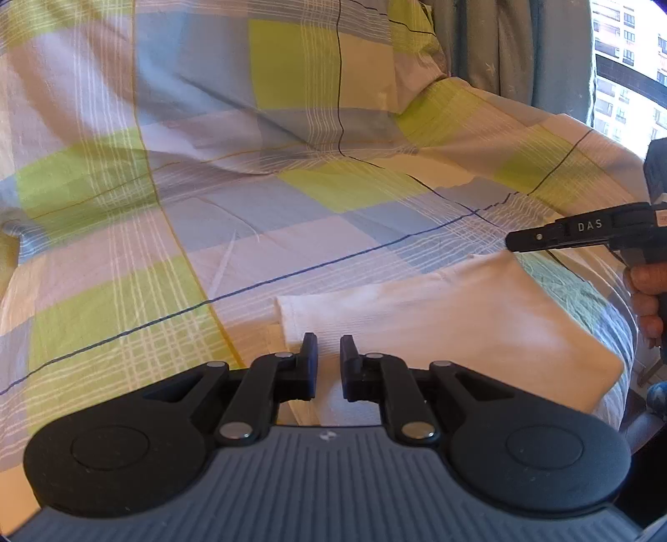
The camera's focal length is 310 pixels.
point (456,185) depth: 45 cm.
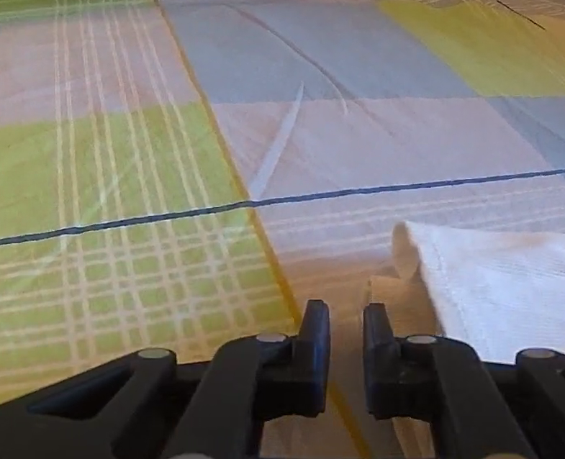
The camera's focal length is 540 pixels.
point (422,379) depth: 10 cm.
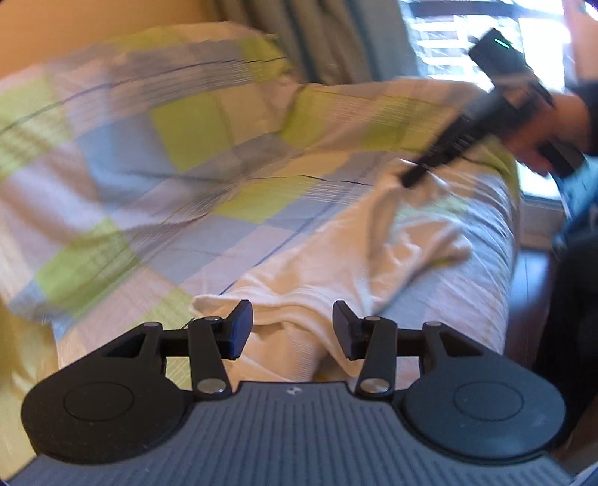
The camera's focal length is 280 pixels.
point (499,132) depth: 19 cm.
